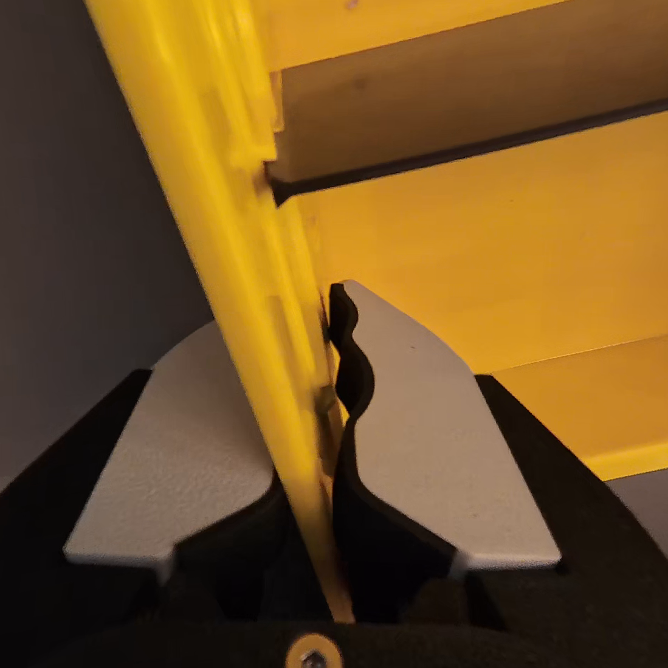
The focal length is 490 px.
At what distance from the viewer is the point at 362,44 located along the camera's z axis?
0.411 ft

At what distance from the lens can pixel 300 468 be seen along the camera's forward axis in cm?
7.8

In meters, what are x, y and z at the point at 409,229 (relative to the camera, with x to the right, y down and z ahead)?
(0.025, -0.035, 0.161)

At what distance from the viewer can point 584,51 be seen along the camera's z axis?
0.341ft

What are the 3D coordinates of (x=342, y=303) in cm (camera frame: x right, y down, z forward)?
(0.2, -0.8, 12.0)

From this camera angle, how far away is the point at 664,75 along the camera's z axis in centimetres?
9.1

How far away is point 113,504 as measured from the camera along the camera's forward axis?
6.9cm

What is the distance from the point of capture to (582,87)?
0.09 m

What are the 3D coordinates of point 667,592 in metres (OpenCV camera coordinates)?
(0.041, 0.031, 0.062)

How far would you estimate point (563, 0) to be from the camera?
127 millimetres

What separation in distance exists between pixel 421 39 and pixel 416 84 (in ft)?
0.10

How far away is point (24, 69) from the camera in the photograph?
0.396 ft

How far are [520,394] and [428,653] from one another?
0.521 ft

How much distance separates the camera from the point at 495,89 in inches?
3.89
